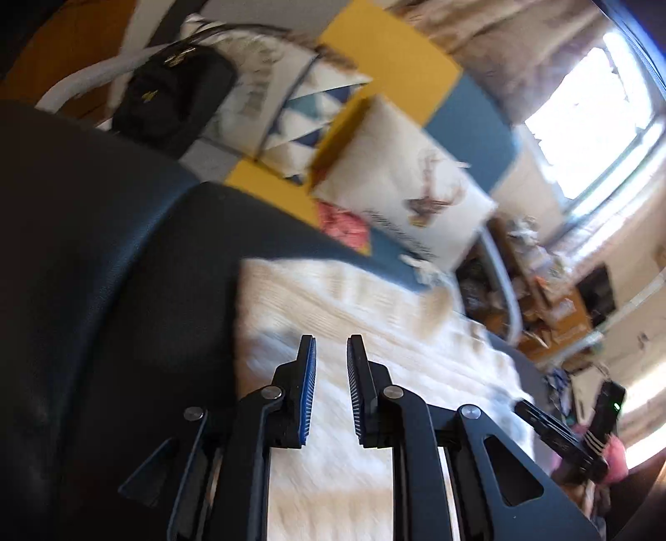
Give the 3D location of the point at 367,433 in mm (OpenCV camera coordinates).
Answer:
(12, 48, 68)

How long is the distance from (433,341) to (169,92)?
0.603 m

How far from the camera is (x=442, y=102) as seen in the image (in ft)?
1.794

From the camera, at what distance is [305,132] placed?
50.3 centimetres

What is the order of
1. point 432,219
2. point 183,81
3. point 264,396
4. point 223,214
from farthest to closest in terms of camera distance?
point 432,219 > point 183,81 > point 223,214 > point 264,396

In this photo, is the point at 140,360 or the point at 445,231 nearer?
the point at 140,360

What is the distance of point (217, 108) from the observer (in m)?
0.420

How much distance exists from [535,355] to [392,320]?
207.9 centimetres

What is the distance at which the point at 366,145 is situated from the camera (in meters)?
0.546

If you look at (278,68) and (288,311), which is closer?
(288,311)

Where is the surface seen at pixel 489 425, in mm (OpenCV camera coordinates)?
(50, 45, 58)

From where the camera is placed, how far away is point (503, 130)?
60.4 centimetres

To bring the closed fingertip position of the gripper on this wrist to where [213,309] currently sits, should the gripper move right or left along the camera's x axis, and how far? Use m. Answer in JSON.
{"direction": "left", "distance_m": 0.074}

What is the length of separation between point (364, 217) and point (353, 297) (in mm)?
476

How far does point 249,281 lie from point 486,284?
1411mm

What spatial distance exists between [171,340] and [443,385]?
22.1cm

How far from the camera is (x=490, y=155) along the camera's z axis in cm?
65.0

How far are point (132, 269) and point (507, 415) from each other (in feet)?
1.343

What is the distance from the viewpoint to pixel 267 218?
0.724 ft

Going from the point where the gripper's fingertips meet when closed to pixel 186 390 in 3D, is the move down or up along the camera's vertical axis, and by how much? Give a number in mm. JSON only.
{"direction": "down", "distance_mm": 27}

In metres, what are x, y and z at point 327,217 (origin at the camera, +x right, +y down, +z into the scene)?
(-0.004, -0.143, 0.591)

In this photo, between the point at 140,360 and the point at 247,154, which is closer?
the point at 140,360

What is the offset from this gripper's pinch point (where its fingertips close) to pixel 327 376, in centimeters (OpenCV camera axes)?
(0.0, 2.5, 1.6)

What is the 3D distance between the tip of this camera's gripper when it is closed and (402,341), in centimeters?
9.5

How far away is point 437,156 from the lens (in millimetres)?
571

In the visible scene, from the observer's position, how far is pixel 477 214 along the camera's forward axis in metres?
0.669

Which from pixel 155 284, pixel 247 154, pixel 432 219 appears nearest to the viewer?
pixel 155 284
